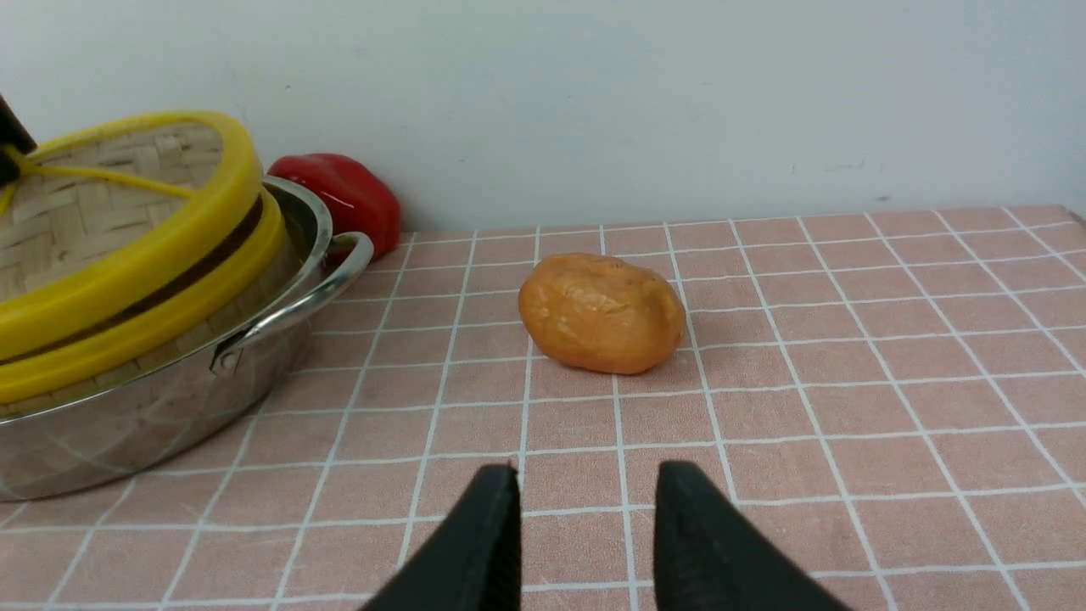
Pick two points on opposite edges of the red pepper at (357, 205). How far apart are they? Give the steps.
Physical size ~ 8.7 cm
Endpoints: (300, 155), (398, 241)
Size in pixels = sqrt((398 - 300)**2 + (241 - 155)**2) = 130 px
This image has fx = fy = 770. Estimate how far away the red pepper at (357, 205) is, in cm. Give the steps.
Depth = focal length * physical size / size in pixels = 770 * 8.7 / 130 = 51.5 cm
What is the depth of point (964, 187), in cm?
54.9
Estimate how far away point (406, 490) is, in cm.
35.7
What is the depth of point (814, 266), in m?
0.497
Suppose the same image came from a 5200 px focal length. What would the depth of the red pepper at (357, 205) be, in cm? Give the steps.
Depth = focal length * physical size / size in pixels = 5200 * 8.7 / 130 = 348.0 cm
